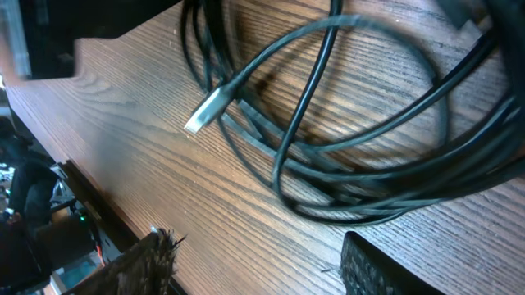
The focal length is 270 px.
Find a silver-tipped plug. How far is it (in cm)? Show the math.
Location: (212, 106)
Edges: (201, 102), (216, 117)
Span in the image = sqrt((216 - 201)**2 + (117 - 102)**2) = 21 px
True span ~ 1.4 cm
Depth = focal length * true span / span in the image = 270 * 1.4 / 21 = 18.0 cm
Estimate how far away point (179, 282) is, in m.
0.320
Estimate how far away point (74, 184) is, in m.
0.440
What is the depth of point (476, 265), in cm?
11.2
